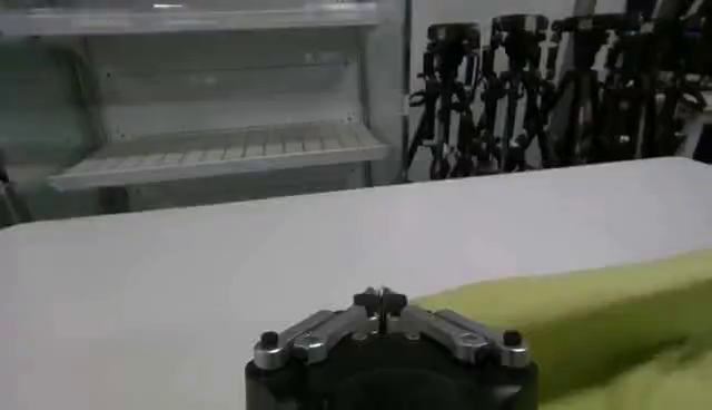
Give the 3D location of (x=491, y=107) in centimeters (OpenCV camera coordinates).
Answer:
(44.7, -34.1, 122.2)

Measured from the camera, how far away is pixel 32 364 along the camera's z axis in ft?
0.967

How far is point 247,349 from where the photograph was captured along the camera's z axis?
0.994ft

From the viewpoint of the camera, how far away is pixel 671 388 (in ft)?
0.841

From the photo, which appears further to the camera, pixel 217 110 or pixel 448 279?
pixel 217 110

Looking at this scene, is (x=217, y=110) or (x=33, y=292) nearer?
(x=33, y=292)

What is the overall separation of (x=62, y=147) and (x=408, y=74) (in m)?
0.977

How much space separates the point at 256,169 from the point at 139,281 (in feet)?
2.098

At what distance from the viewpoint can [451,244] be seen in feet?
1.455

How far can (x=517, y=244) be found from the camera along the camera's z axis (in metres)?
0.438

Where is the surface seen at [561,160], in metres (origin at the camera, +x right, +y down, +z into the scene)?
(0.791, -0.189, 1.416)

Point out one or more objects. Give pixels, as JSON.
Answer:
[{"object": "green cloth", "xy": [580, 318]}]

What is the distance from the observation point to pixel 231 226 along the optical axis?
502 mm

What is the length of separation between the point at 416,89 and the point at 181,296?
4.086 ft

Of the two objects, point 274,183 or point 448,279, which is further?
point 274,183

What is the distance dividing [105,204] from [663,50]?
203.2 cm

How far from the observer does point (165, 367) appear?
28.9 centimetres

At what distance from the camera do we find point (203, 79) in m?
1.240
